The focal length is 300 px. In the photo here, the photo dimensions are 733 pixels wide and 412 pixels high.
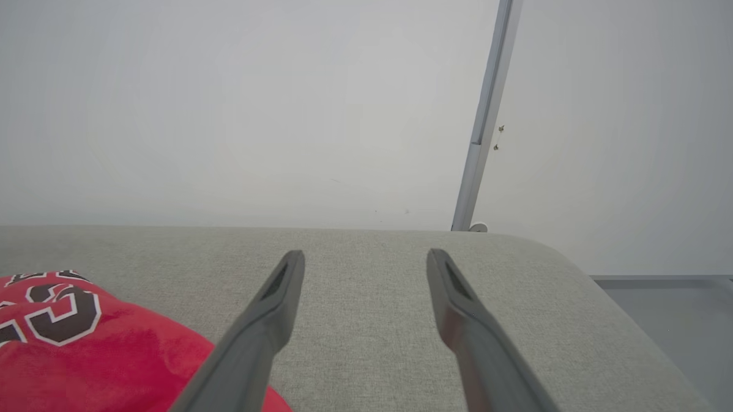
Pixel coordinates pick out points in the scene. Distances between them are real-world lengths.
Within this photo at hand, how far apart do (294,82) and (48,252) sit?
0.412 m

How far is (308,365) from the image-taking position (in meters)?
0.245

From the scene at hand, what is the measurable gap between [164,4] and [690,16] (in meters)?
0.925

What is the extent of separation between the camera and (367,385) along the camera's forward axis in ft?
0.773

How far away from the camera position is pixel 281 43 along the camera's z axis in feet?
1.545

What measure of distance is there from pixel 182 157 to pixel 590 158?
843mm

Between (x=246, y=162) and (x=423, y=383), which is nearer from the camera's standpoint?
(x=423, y=383)

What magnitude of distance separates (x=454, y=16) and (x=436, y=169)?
258mm

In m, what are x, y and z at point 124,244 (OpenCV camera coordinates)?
(-0.317, 0.051, 0.383)

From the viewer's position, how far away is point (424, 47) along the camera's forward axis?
0.493m

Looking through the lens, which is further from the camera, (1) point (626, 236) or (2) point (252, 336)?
(1) point (626, 236)

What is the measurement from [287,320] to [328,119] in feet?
1.599

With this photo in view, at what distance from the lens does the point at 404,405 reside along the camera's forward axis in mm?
224

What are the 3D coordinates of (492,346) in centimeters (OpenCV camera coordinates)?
(2.8, 3.2, 6.8)

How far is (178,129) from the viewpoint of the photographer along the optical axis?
1.687ft

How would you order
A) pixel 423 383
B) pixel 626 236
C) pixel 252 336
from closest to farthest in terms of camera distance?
1. pixel 252 336
2. pixel 423 383
3. pixel 626 236

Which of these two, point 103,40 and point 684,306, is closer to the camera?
point 103,40

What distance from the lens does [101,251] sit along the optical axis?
36.4cm

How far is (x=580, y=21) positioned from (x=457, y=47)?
0.836ft

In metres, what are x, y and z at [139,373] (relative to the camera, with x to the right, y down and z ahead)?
(-0.150, 0.111, 0.191)

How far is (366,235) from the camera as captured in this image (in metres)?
0.442

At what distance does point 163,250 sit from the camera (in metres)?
0.374

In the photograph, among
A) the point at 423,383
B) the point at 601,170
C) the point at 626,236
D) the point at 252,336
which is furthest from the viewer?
the point at 626,236
